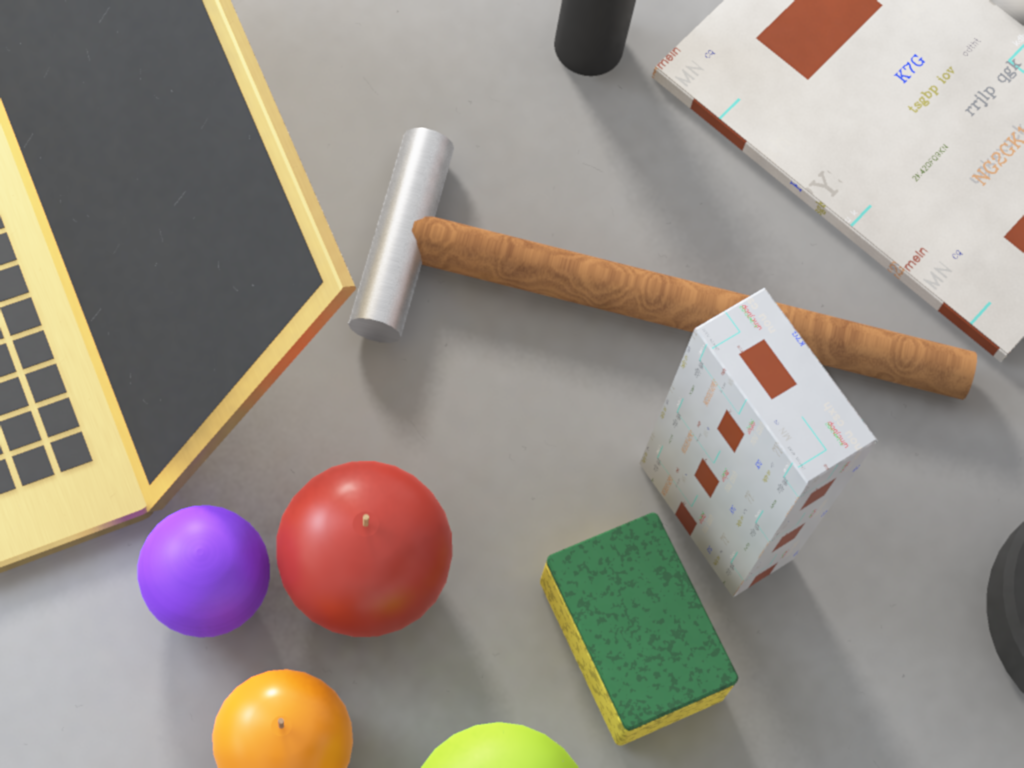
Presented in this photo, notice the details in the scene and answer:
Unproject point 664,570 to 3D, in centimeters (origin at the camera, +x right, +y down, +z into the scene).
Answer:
(7.1, 8.7, 95.4)

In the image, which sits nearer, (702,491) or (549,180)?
(702,491)

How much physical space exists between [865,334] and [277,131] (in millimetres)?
332

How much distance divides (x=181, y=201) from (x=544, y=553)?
0.802ft

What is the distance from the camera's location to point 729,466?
0.905 meters

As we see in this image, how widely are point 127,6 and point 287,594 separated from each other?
28.4 cm

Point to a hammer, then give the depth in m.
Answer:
[597, 283], 1.023 m

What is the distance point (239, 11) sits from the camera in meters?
1.093

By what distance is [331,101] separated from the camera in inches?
42.40

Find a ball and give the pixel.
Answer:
(203, 571)

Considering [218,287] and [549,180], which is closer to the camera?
[218,287]

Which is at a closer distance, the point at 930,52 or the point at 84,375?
the point at 84,375

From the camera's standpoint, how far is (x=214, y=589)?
0.917 metres

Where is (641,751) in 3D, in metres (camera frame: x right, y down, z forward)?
(0.061, 0.173, 0.961)

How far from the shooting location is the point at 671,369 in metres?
1.035

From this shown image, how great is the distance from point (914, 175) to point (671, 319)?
6.33 inches

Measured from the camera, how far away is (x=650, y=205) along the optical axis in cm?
106.9

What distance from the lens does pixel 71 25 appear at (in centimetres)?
97.4

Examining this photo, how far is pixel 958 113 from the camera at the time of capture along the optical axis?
1.093 meters
